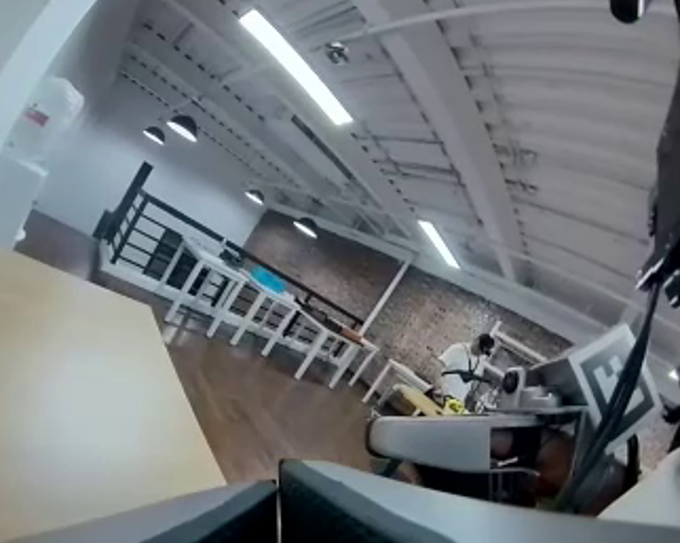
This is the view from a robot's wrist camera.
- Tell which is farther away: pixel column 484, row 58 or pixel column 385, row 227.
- Pixel column 385, row 227 is the more distant one.
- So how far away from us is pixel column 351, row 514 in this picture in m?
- Estimated at 0.07 meters.
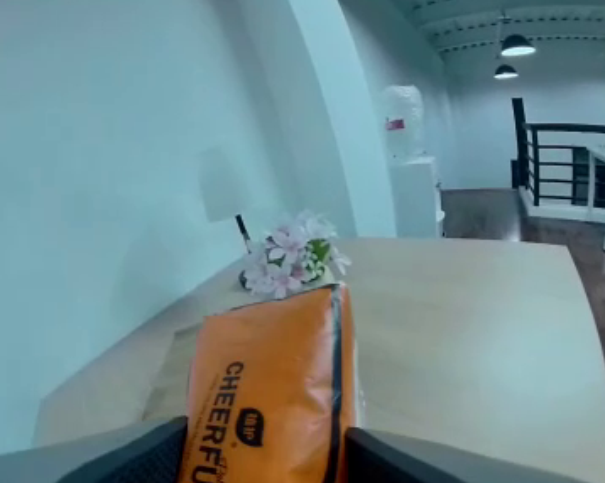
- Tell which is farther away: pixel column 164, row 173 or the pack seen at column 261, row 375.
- Pixel column 164, row 173 is the more distant one.
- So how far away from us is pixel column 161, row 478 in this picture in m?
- Estimated at 0.06 meters.
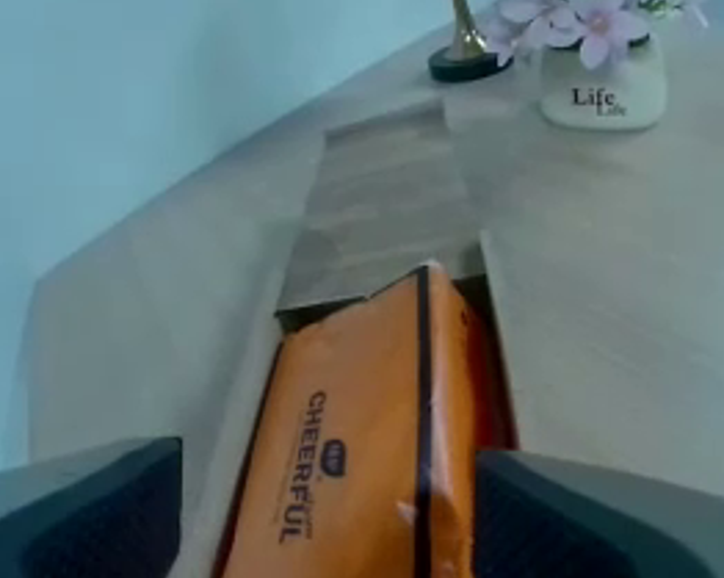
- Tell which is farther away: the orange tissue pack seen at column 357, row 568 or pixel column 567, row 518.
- The orange tissue pack seen at column 357, row 568 is the more distant one.
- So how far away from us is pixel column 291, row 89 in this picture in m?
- Estimated at 0.66 meters.
